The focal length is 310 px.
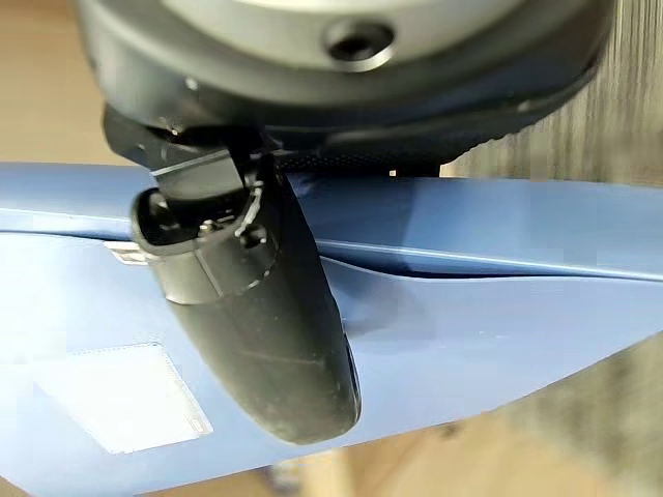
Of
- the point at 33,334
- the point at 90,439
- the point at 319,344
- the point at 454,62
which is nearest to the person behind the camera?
the point at 454,62

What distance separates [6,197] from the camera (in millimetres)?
79

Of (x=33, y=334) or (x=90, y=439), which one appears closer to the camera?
(x=33, y=334)

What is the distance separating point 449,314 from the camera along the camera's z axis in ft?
0.289

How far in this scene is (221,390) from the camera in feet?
0.444

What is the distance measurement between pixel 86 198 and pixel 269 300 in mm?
59

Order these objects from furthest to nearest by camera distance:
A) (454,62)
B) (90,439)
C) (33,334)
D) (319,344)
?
(90,439), (33,334), (319,344), (454,62)

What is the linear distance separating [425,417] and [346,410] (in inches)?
3.77

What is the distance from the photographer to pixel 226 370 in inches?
2.53

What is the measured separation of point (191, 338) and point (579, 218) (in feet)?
0.324

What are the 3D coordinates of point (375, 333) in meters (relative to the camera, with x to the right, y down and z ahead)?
(0.014, 0.023, 0.097)

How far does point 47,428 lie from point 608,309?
230 millimetres

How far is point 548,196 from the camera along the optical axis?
8.8 centimetres

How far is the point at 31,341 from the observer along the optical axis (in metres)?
0.108

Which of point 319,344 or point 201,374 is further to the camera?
point 201,374

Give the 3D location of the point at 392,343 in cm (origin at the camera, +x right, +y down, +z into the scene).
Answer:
(1.9, 2.7, 10.0)

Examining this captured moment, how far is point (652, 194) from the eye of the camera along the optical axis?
0.288 feet

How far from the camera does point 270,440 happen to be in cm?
18.2

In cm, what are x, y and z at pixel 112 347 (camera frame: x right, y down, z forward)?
(-7.8, 3.1, 11.1)

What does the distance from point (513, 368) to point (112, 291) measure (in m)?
0.135

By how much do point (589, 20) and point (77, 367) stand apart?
0.169m

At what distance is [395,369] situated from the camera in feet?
0.374
